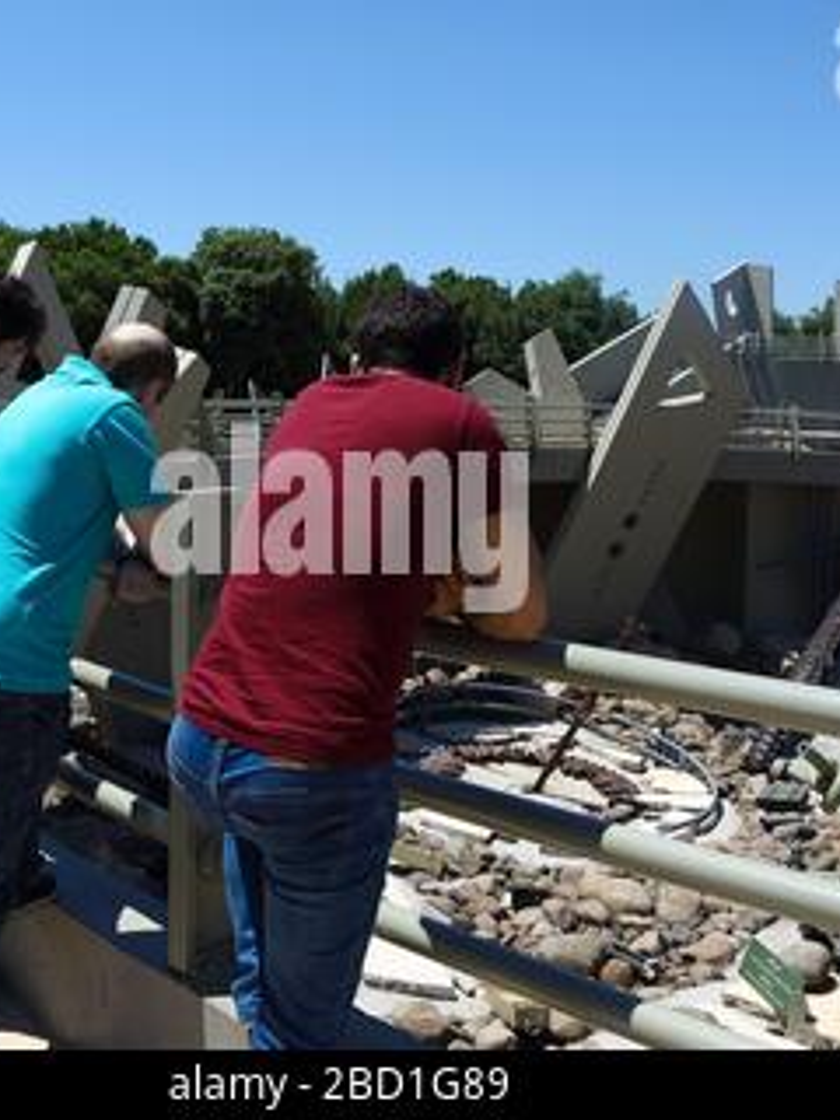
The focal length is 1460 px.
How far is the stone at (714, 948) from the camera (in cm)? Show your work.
Edge pixels: (684, 950), (738, 947)
True size ≈ 37.3 cm
Apparent size = √((738 - 684)² + (950 - 947)²) = 54 px
Depth = focal length · true size / apparent size = 1460 · 37.3 / 54 = 1008.5 cm
